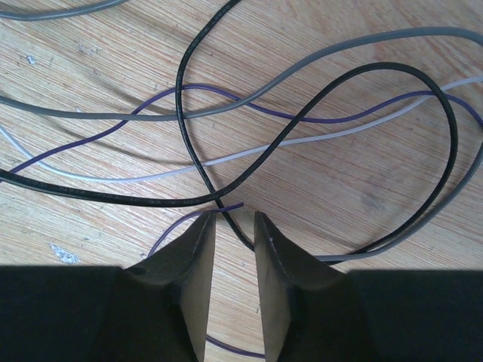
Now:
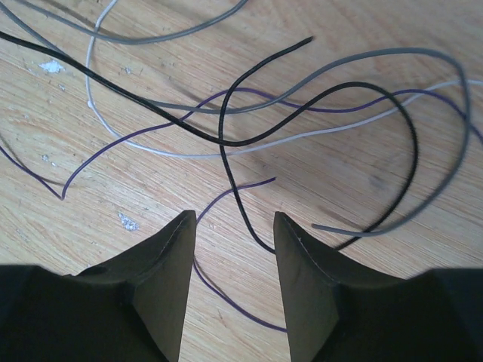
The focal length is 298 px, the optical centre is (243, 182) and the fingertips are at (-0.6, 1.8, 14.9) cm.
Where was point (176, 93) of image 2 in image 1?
[105, 93]
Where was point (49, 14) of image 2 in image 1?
out of view
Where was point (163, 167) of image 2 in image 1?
[101, 188]
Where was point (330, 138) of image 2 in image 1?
[315, 149]
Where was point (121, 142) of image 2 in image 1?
[39, 161]
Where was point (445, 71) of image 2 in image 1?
[464, 61]
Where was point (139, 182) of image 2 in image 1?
[72, 207]
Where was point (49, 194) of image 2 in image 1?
out of view
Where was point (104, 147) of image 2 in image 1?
[17, 166]
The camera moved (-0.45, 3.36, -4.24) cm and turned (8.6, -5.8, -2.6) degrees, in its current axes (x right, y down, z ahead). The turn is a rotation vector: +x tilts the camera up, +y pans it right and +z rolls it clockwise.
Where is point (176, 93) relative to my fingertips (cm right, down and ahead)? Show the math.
Same point in image 1: (105, 93)
Lens distortion: small
Corrected for the turn = (105, 93) rotated by (-8.6, 5.8, 2.6) degrees = (147, 137)
Parallax in y = 137 - 93 = 44 px
Pixels from centre = 137 - 182 = -45 px
Depth = (focal length × move down - pixels from centre × move ahead) / parallax = (298 × 3.36 - (-45) × (-4.24)) / 44 = (1001.28 - 190.8) / 44 = 810.48 / 44 = 18.4 cm
Right of the camera = (x - centre x) × depth / focal length = (176 - 243) × 18.4 / 298 = -4.1 cm
Down from the camera = (y - centre y) × depth / focal length = (93 - 182) × 18.4 / 298 = -5.5 cm
Offset = (right, down, depth) - fingertips = (-4.1, -5.5, 18.4) - (-0.6, 1.8, 14.9) = (-3.5, -7.3, 3.5) cm
Is that point where the fingertips would close? no
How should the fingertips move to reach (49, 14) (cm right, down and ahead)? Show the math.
Same point in image 1: out of view, so can't triangulate
Depth ≈ 17.9 cm
Right of the camera ≈ -11.8 cm
Down from the camera ≈ -10.3 cm
Offset = (right, down, depth) - fingertips = (-11.8, -10.3, 17.9) - (-0.6, 1.8, 14.9) = (-11.2, -12.1, 3.0) cm
Is that point where the fingertips would close? no
